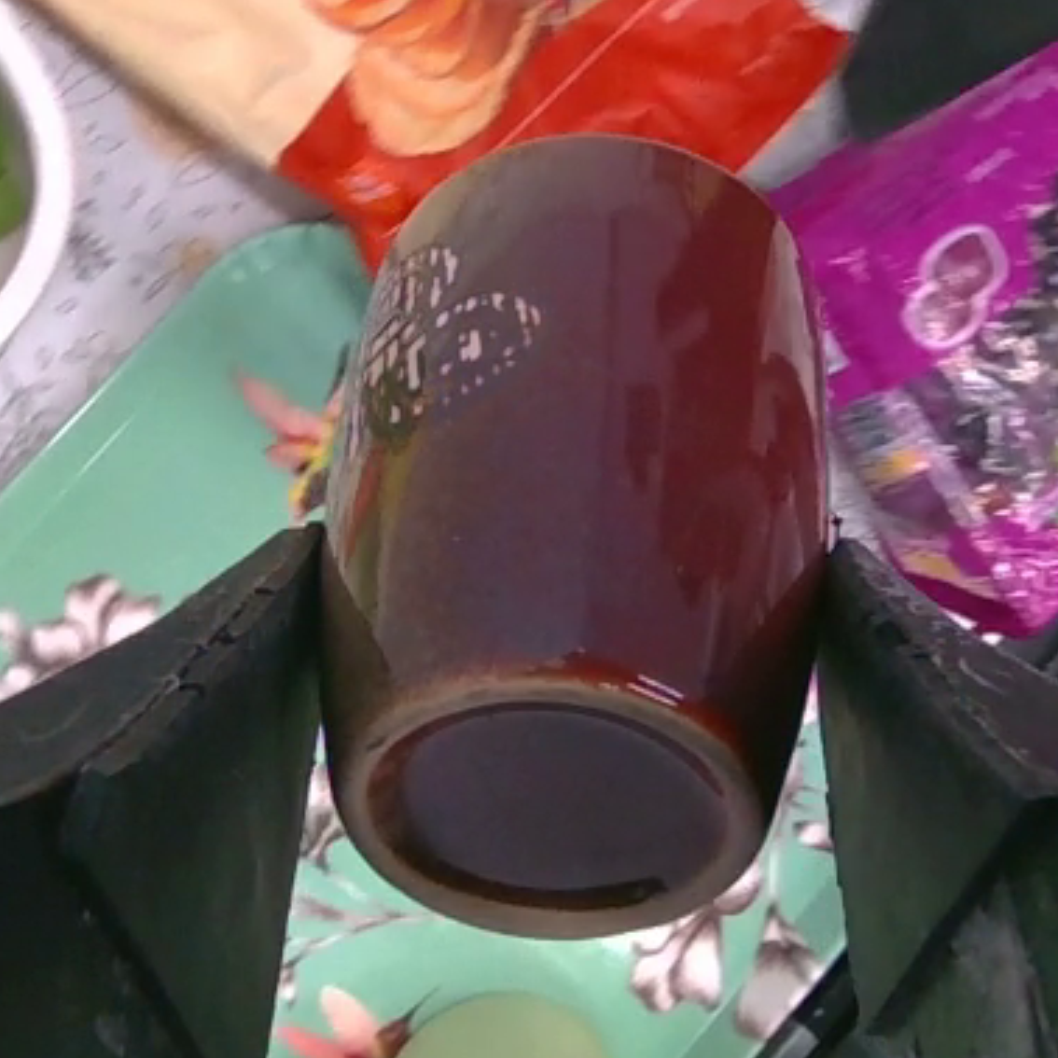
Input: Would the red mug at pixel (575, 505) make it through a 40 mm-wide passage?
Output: No.
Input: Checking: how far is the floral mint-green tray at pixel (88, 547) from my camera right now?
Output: The camera is 382 mm from the floral mint-green tray at pixel (88, 547).
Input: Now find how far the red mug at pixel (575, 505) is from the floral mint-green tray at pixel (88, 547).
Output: Around 313 mm.
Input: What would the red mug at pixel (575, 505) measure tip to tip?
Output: Maybe 96 mm.
